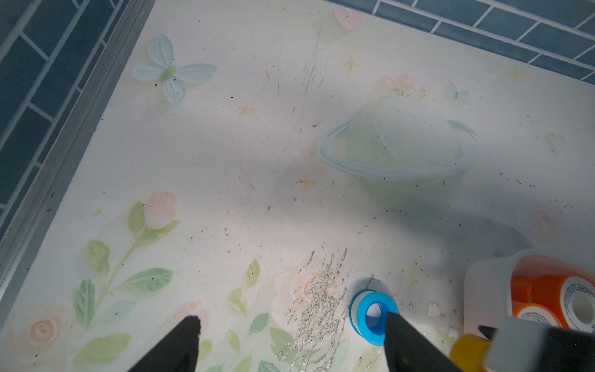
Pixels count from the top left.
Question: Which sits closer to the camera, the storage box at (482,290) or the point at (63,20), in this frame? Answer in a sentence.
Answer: It looks like the storage box at (482,290) is nearer.

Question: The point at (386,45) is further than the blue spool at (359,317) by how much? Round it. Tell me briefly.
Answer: By about 14 cm.

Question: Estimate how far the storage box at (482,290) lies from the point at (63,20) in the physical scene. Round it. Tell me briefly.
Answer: Just about 66 cm.

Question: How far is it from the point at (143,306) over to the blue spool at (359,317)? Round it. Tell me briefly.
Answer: 25 cm

